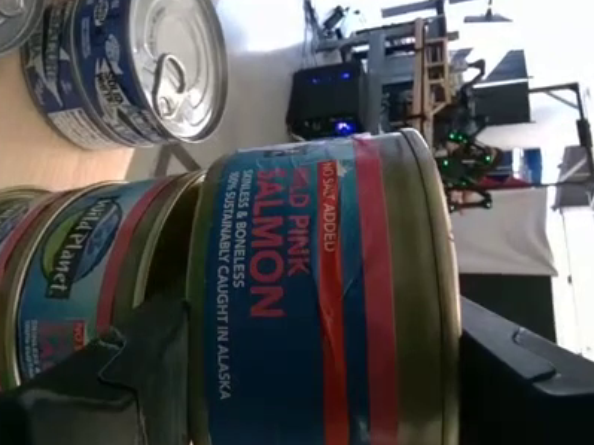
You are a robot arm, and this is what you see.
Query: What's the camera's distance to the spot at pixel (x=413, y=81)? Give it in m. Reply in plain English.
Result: Seen from the camera, the spot at pixel (x=413, y=81) lies at a depth of 3.61 m.
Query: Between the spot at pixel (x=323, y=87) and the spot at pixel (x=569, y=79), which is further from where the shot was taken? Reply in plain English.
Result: Of the spot at pixel (x=569, y=79) and the spot at pixel (x=323, y=87), the more remote from the camera is the spot at pixel (x=569, y=79).
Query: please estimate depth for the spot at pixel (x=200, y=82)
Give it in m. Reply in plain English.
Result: The z-distance from the camera to the spot at pixel (x=200, y=82) is 0.24 m.
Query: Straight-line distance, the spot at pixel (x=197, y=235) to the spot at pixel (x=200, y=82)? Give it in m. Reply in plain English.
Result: The real-world distance between the spot at pixel (x=197, y=235) and the spot at pixel (x=200, y=82) is approximately 0.17 m.
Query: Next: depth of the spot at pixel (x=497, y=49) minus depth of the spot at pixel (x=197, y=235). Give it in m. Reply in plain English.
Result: The extra depth of the spot at pixel (x=497, y=49) over the spot at pixel (x=197, y=235) is 4.22 m.
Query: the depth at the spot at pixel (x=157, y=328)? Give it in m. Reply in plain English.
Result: In camera coordinates, the spot at pixel (x=157, y=328) has a depth of 0.07 m.
